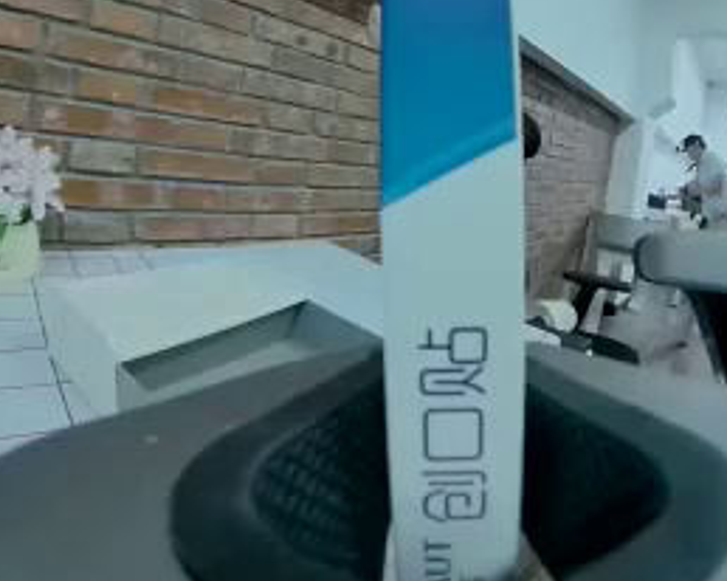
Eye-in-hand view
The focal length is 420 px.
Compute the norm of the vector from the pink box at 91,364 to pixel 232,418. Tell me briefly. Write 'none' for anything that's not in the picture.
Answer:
none
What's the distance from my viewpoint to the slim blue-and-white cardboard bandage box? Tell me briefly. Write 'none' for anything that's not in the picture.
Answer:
Estimated at 8.1 centimeters.
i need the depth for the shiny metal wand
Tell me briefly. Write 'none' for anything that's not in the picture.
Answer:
none
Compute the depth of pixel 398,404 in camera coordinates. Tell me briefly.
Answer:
Looks like 9.3 centimeters.
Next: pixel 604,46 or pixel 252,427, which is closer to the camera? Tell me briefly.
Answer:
Pixel 252,427, by the look of it.
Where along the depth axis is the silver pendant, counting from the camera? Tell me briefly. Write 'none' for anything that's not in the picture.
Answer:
none
